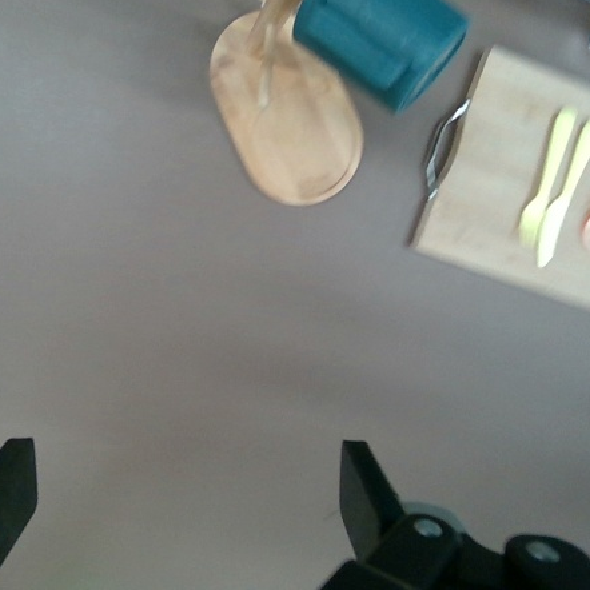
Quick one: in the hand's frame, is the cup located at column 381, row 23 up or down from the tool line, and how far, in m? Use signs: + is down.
-0.208

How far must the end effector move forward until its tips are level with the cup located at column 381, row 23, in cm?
18.4

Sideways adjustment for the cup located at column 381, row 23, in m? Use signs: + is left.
-0.113

